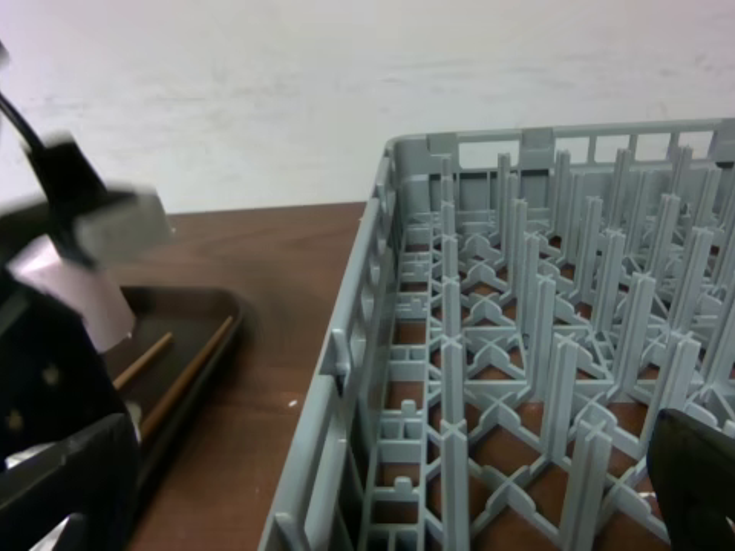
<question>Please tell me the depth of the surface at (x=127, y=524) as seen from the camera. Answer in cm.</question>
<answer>9.0 cm.</answer>
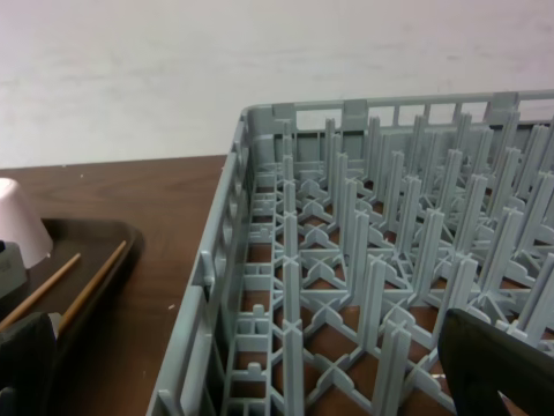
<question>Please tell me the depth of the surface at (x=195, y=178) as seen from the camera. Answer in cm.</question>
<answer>54.2 cm.</answer>
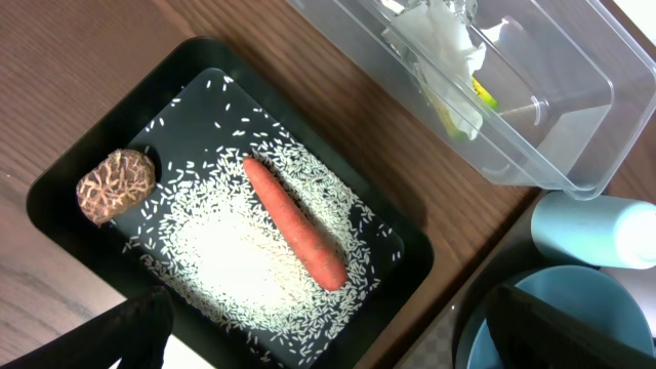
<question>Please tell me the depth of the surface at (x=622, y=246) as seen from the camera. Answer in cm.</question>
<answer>27.3 cm.</answer>
